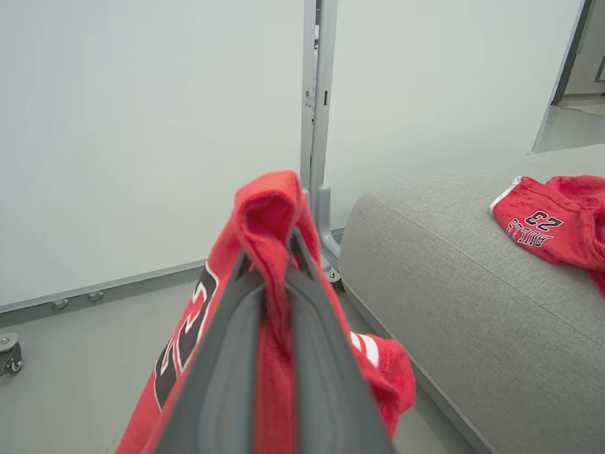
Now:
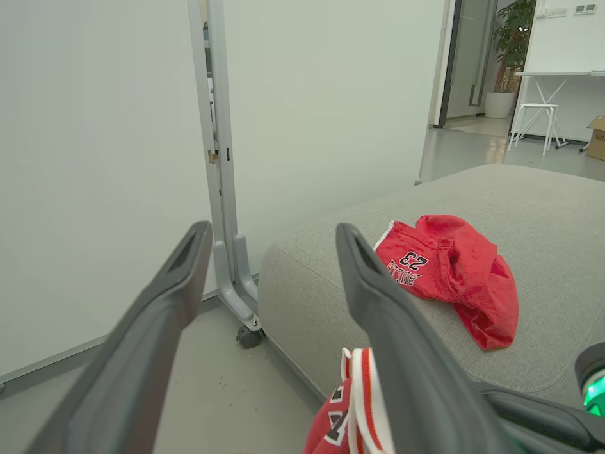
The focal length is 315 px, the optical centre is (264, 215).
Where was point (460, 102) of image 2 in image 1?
[584, 76]
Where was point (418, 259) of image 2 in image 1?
[549, 219]
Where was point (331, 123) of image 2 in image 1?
[442, 73]
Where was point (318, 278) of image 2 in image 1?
[420, 230]
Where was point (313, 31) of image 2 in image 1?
out of view
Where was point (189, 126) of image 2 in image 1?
[291, 63]
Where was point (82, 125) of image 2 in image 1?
[190, 52]
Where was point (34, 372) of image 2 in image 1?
[125, 287]
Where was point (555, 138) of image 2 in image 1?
out of view
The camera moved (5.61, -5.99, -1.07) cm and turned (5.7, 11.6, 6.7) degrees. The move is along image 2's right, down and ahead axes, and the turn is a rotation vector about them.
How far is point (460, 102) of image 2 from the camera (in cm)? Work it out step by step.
Same point in image 1: (584, 76)
Lens distortion: too large to triangulate
Depth by eye ≈ 439.9 cm
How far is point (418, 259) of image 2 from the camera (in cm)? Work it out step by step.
Same point in image 1: (549, 219)
Lens distortion: too large to triangulate
Depth by eye ≈ 50.0 cm
